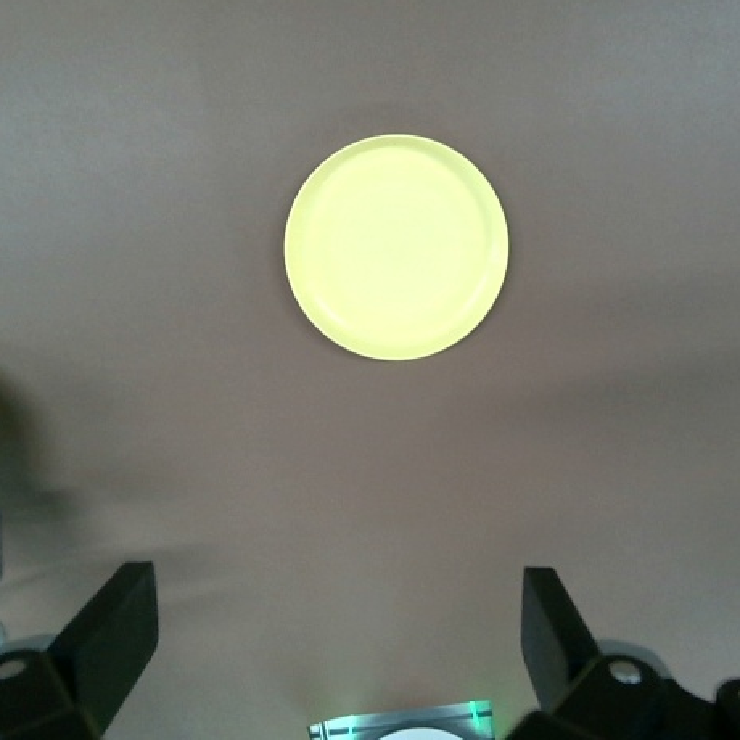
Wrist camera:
- Is the gripper's aim off the yellow plate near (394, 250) by no more than 5 cm? Return a boolean.
- False
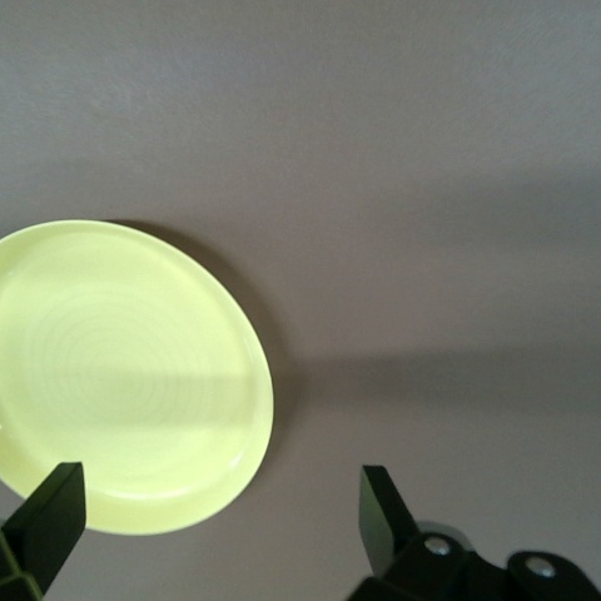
- Is the gripper's aim off the yellow plate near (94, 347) by no more than 4.1 cm? Return a boolean.
- False
